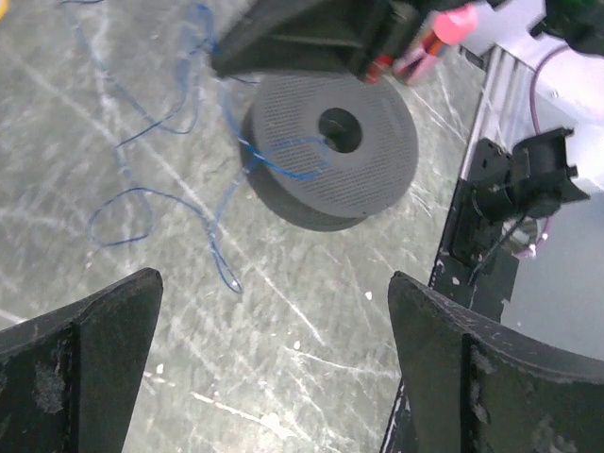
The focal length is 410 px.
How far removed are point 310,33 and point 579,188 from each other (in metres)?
0.38

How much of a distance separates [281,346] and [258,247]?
0.361ft

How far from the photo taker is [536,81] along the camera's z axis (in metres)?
0.70

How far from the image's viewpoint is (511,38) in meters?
0.67

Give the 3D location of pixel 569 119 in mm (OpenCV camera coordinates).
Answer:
(458, -184, 708)

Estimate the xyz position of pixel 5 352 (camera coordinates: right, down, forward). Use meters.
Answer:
(-0.055, 0.023, 0.072)

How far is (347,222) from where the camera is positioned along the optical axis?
490 millimetres

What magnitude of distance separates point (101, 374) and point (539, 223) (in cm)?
62.2

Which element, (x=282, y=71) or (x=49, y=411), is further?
(x=282, y=71)

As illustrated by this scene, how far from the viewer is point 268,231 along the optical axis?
1.513ft

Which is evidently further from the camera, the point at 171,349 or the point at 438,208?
the point at 438,208

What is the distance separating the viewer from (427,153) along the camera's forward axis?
0.57 m

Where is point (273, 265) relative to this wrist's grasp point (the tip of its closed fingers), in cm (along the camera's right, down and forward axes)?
(-2.2, 2.5, 30.4)

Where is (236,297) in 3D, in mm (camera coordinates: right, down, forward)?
(-70, 75, 430)

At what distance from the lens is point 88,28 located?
1.453 feet

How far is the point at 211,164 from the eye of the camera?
45.6cm

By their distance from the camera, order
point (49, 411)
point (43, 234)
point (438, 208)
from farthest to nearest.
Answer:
point (438, 208) → point (43, 234) → point (49, 411)

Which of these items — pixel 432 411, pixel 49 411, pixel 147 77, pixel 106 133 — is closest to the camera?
pixel 49 411

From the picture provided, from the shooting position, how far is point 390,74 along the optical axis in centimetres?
58.6

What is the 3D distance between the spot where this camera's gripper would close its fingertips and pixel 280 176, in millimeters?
269

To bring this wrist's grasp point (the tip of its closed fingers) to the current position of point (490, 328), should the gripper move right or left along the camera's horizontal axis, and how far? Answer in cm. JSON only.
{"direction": "right", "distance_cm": 5.3}

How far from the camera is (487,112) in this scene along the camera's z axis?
638mm

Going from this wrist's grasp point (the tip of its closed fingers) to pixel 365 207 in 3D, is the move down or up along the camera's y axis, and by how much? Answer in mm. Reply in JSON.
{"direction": "up", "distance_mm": 39}

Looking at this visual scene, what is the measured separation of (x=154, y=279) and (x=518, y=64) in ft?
2.46

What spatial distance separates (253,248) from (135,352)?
0.33 m

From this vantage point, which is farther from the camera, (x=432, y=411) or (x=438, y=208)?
(x=438, y=208)

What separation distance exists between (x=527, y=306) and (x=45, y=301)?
58.5 cm
